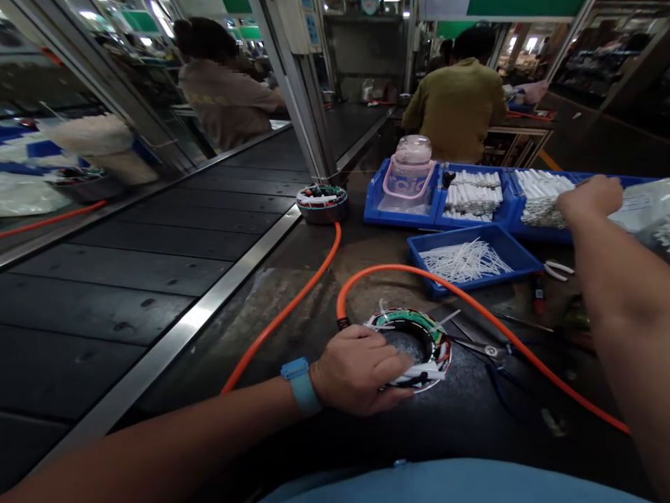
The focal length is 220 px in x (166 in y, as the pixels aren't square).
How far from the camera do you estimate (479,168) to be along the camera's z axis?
0.49m

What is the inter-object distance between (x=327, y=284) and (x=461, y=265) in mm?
257

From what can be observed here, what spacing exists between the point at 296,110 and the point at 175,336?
1.801 ft

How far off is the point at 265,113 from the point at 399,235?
4.355ft

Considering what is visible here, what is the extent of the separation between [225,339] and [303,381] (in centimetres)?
18.4

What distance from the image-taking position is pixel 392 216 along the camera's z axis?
469mm

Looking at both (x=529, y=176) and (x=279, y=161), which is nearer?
(x=529, y=176)

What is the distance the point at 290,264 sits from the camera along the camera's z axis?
0.48 meters

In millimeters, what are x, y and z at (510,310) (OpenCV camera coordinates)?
(287, 132, 305)

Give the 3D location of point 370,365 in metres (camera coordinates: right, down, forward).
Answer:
(0.036, 0.147, 0.214)

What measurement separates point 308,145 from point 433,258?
1.364 feet

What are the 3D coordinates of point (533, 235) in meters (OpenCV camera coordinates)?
(0.410, -0.044, 0.371)

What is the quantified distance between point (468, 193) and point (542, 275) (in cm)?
27.0

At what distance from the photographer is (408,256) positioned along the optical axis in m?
0.42

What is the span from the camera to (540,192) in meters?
0.34

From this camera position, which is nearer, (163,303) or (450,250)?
(450,250)

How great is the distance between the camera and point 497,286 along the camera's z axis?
1.115ft

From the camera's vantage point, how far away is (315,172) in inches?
21.94

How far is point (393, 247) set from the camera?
459 mm

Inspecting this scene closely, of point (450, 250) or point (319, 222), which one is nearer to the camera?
point (450, 250)

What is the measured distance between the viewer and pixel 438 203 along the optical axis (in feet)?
1.39
